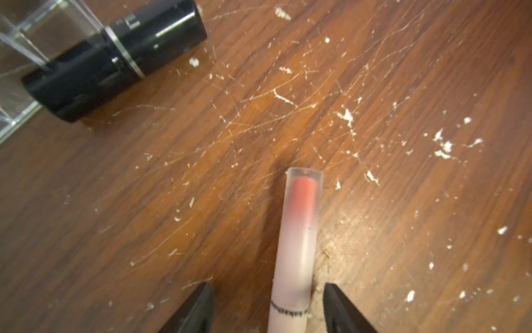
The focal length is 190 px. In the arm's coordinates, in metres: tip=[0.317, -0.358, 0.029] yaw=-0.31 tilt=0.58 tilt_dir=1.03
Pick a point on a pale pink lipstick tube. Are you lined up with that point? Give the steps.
Pale pink lipstick tube: pixel (298, 234)
Spot straight below the gripper: (264, 281)
Error right in the image: about 0.014 m
Error up in the image: about 0.025 m
Image right, in the arm's axes = (cos(yaw), sin(yaw)) = (cos(-0.31), sin(-0.31)) = (0.952, -0.305)
Image up, in the arm's axes = (-sin(yaw), cos(yaw)) = (0.305, 0.952)
Move = error right * image right + error up * image up = 0.014 * (0.952, -0.305) + 0.025 * (0.305, 0.952) = (0.021, 0.020) m
New position = tip + move = (0.317, -0.358) + (0.021, 0.020) = (0.338, -0.338) m
Distance to move = sqrt(0.021^2 + 0.020^2) = 0.029 m
Lined up (within 0.02 m)? 0.029 >= 0.02, so no
